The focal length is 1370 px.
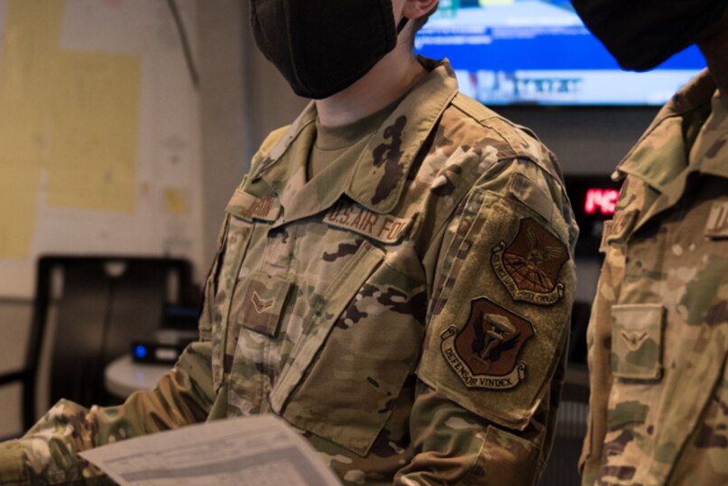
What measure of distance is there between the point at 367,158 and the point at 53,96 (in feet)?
9.70

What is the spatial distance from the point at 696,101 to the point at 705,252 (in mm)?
193

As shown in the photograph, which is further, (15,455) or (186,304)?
(186,304)

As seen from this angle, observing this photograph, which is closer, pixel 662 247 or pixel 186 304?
pixel 662 247

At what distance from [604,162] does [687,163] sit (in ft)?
8.62

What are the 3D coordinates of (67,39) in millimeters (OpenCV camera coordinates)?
(-908, -626, 4133)

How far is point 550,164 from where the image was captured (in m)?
1.35

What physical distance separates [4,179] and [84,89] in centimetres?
39

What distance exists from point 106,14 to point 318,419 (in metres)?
3.00

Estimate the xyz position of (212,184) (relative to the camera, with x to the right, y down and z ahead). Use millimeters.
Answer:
(-442, -170, 3959)

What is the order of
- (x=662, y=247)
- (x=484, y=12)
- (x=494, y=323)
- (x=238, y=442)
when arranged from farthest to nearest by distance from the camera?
(x=484, y=12) → (x=494, y=323) → (x=662, y=247) → (x=238, y=442)

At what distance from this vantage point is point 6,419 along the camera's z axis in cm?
424

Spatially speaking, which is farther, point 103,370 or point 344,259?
point 103,370

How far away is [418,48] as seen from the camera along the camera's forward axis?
12.9 feet

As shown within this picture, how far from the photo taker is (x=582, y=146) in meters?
3.67

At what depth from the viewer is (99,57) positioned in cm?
412

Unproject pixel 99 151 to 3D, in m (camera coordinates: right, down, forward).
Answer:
(-0.81, -0.28, 4.14)

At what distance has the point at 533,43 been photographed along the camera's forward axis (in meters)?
3.62

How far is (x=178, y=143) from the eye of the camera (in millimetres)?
4062

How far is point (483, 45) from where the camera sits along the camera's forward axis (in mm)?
3657

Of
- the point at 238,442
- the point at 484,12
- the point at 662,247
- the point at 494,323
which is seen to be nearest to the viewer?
the point at 238,442

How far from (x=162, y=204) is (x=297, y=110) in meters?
0.53

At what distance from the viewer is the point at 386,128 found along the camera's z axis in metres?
1.40
